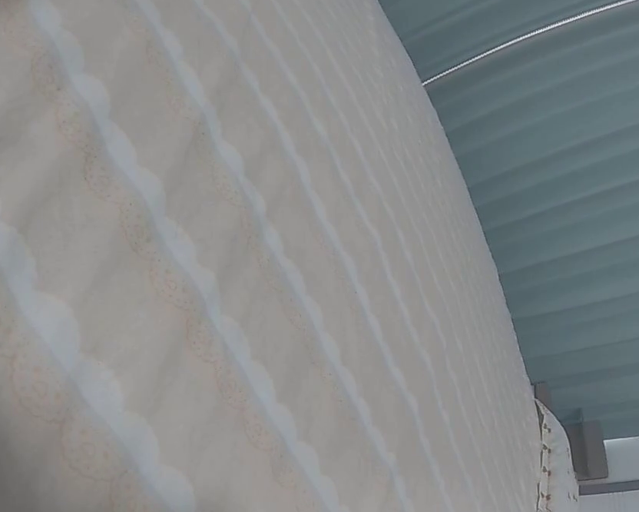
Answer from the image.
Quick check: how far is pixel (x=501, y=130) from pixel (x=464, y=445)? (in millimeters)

Straight line: 1275 mm.

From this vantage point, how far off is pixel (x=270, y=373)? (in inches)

Looks like 8.3 in.

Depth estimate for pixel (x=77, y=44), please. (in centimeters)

Maybe 17.8 cm.

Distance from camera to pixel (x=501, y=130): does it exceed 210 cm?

no

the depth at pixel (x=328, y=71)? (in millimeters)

Depth: 469 mm.

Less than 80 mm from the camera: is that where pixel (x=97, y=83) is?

no

